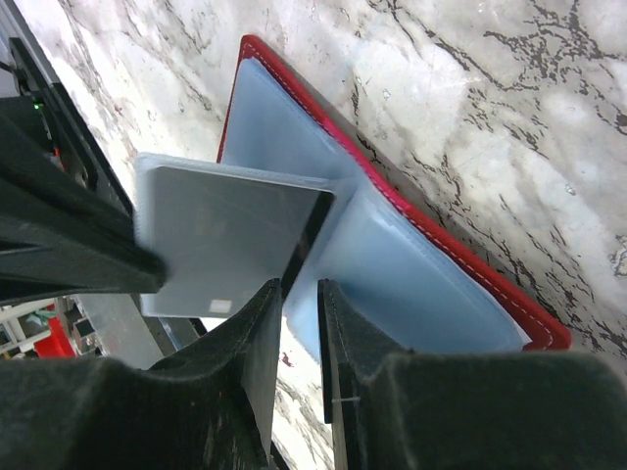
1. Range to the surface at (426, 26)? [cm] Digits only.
10.6
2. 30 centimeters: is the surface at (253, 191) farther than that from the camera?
No.
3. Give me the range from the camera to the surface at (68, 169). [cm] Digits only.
42.6
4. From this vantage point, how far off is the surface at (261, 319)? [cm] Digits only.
10.7
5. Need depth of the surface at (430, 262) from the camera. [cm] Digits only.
12.1
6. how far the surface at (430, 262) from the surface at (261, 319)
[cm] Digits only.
5.5
